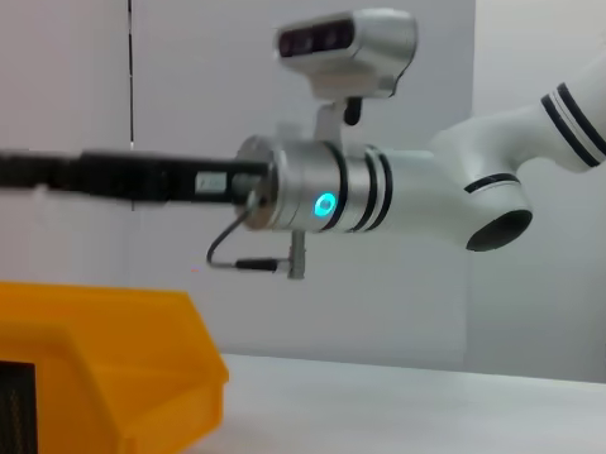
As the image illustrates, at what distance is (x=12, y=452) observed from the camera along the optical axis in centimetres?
36.9

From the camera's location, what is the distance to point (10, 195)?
728 mm

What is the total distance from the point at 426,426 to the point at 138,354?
24.3 cm

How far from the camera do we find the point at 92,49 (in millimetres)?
858

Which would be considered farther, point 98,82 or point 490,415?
point 98,82

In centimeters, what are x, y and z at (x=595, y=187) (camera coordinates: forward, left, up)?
(240.3, -90.2, 12.0)

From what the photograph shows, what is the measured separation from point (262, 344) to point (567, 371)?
1843 mm

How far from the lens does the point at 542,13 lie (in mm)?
2401

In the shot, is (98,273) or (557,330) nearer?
(98,273)

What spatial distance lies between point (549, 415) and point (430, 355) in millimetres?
192

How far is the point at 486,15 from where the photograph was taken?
242.4 centimetres

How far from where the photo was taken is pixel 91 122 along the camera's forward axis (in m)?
0.857

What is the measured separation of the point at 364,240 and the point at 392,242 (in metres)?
0.031

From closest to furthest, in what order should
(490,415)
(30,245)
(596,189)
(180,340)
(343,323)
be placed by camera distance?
1. (180,340)
2. (490,415)
3. (30,245)
4. (343,323)
5. (596,189)

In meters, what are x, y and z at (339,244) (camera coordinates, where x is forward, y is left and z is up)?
(0.865, -0.041, -0.020)

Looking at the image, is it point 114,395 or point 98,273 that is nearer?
point 114,395

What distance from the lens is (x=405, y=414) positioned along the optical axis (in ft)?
2.179

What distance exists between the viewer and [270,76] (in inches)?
34.66

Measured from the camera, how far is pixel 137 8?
91.8 centimetres

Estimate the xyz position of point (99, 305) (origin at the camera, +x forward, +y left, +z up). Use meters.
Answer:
(0.577, 0.152, -0.059)

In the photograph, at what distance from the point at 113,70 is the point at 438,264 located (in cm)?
43.0

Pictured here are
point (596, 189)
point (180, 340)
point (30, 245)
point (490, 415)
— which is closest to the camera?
point (180, 340)

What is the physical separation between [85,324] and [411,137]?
42.2 cm
